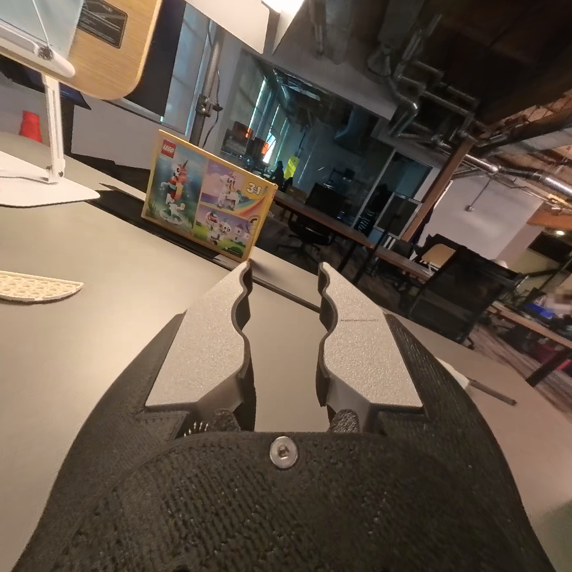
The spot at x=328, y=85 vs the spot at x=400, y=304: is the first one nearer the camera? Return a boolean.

False

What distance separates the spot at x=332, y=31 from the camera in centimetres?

326 centimetres.

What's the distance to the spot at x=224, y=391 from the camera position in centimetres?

7 centimetres.

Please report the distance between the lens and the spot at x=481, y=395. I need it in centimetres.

37 centimetres.

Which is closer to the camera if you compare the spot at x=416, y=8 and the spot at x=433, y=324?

The spot at x=433, y=324.

